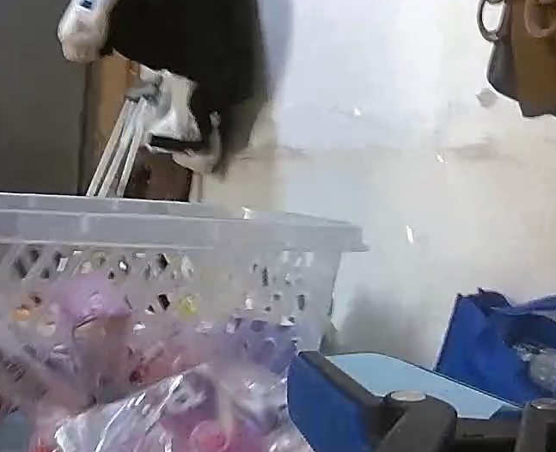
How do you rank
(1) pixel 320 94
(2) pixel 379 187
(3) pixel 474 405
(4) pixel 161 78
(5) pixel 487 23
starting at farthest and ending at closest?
(4) pixel 161 78, (1) pixel 320 94, (2) pixel 379 187, (5) pixel 487 23, (3) pixel 474 405

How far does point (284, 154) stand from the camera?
4.616 feet

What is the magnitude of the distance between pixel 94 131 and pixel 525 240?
2.267 m

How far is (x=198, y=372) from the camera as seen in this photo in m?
0.229

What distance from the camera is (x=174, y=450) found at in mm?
197

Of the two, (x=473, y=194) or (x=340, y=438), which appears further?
(x=473, y=194)

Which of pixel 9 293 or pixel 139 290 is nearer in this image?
pixel 9 293

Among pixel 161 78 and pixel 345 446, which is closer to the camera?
pixel 345 446

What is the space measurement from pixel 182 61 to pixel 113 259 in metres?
1.177

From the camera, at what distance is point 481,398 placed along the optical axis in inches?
18.38

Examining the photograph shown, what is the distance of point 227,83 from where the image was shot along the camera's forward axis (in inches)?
57.53

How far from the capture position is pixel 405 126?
1.098m

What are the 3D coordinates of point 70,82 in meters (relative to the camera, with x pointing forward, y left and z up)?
(2.688, 0.907, 0.640)

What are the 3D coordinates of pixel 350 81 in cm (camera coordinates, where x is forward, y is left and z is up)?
(122.5, -14.7, 27.8)

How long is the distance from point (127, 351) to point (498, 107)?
77.7 centimetres

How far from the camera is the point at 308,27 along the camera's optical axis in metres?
1.339

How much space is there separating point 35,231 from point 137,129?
1709mm

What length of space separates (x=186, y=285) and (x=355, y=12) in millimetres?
1012

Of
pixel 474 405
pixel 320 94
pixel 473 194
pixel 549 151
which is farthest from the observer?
pixel 320 94

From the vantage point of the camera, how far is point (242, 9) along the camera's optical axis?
4.891 feet

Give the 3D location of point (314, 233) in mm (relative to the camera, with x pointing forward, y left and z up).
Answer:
(339, -19, -4)

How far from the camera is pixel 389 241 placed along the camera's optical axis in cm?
112.0
